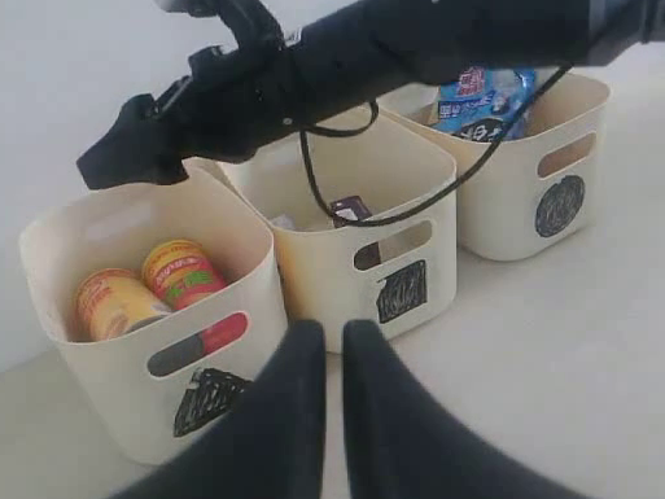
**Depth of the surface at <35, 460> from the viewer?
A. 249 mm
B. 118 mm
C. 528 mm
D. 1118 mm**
C.

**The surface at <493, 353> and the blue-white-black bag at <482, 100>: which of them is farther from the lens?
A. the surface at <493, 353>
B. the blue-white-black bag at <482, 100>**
B.

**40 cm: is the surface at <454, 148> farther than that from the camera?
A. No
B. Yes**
B.

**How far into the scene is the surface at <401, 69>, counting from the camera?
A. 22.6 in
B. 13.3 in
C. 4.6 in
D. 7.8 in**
B.

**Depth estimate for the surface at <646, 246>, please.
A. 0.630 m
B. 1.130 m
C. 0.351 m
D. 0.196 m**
A.

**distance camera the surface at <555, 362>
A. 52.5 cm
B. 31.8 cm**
A.

